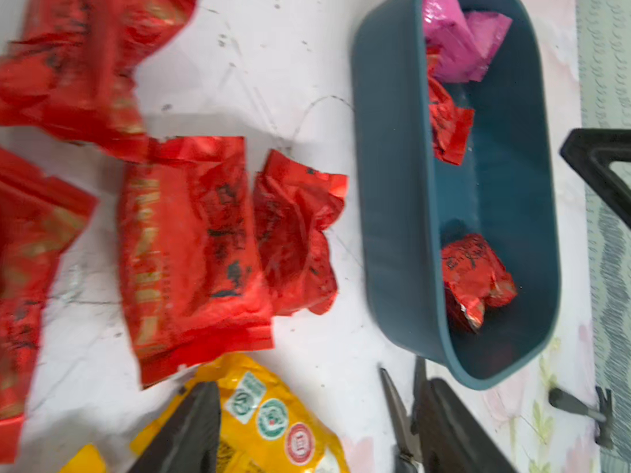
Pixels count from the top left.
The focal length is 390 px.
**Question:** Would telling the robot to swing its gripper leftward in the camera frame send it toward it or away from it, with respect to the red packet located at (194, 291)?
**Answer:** toward it

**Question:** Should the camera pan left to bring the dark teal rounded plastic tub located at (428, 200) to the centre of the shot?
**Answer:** no

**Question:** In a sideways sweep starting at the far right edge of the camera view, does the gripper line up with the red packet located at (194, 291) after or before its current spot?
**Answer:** after

